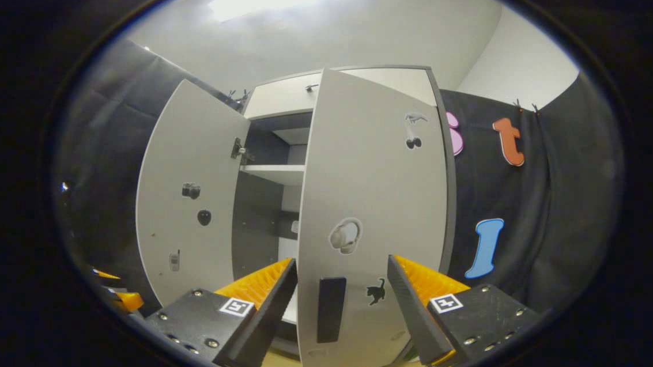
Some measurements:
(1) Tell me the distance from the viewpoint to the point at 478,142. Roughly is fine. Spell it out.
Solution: Fifty-seven centimetres.
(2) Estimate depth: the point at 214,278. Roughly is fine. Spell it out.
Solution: Thirty-three centimetres.
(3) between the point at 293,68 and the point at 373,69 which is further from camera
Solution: The point at 293,68.
